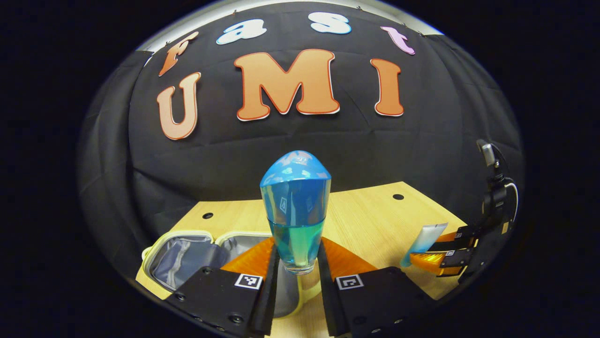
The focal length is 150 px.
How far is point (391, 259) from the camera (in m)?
0.276
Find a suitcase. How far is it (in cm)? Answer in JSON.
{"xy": [187, 256], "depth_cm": 28.5}
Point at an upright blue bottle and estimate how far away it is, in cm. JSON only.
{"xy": [295, 211], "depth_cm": 8.4}
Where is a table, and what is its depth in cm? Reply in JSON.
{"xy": [375, 211], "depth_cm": 50.1}
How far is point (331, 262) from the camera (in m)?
0.092
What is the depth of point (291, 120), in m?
0.518
